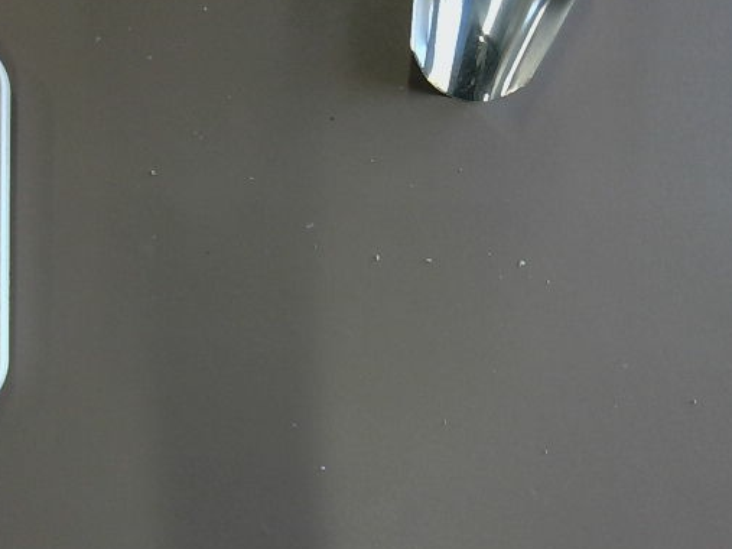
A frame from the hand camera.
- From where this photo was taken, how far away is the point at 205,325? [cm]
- It's roughly 38.1 cm from the lens.
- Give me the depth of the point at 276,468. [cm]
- The point at 276,468 sits about 38.0 cm away.
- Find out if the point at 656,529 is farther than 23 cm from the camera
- yes
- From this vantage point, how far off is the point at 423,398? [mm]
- Depth: 378 mm.
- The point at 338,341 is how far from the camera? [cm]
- That's 37.9 cm.
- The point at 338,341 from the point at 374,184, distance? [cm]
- I get 9.2 cm.
